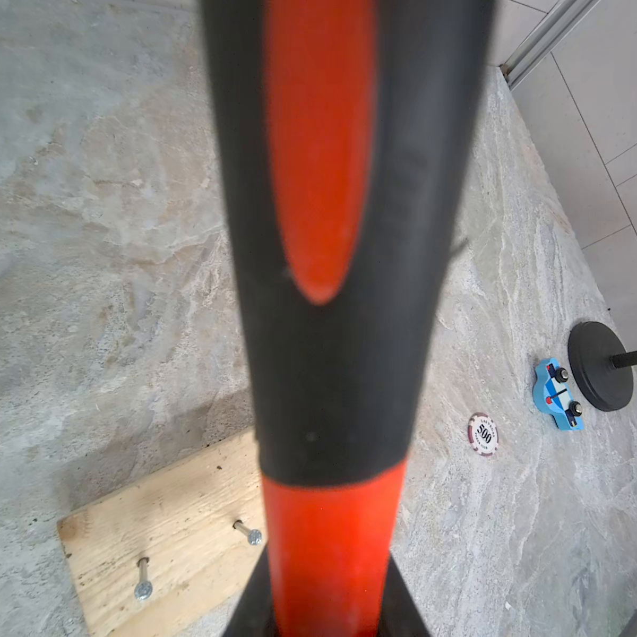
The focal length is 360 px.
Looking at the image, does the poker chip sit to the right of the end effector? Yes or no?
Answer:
Yes
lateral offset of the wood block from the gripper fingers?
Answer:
0.091 m left
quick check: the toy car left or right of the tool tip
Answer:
Right
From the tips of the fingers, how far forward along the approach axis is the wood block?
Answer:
~0.070 m
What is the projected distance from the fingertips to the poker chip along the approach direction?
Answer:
~0.214 m
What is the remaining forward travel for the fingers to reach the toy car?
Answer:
~0.264 m
